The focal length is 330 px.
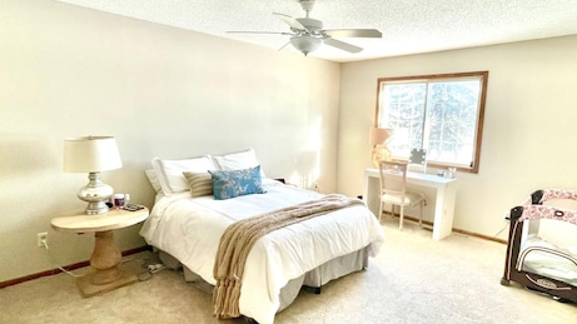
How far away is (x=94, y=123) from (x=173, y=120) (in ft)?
2.48

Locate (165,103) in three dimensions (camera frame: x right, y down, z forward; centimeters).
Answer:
(-131, -63, 375)

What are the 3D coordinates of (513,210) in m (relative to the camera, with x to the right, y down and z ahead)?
(1.98, 0.43, 2.73)

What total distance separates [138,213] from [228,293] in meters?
1.19

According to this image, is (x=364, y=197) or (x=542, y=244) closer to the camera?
(x=542, y=244)

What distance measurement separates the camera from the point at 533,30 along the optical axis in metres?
3.08

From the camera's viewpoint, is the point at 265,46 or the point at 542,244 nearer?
the point at 542,244

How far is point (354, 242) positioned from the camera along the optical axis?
9.44 ft

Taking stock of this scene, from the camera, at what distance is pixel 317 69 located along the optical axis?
5.20 meters

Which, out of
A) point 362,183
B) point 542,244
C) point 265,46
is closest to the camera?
point 542,244

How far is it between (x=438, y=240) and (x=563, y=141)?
1.72 metres

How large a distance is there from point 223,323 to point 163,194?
1.56 m

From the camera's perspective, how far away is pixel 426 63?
4.37 meters

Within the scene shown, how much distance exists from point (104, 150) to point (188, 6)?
140 cm

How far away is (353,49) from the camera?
2.95m

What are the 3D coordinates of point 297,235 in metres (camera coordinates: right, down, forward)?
(0.08, 0.56, 2.50)

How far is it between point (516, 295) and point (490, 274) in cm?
38

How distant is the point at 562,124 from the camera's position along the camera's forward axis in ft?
10.7

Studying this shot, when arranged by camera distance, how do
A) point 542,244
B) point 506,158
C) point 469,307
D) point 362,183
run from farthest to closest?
point 362,183, point 506,158, point 542,244, point 469,307

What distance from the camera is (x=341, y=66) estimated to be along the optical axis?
5.50m

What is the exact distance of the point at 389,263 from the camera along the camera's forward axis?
131 inches

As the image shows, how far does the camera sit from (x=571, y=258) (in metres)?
2.45

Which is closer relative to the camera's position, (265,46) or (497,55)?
(497,55)
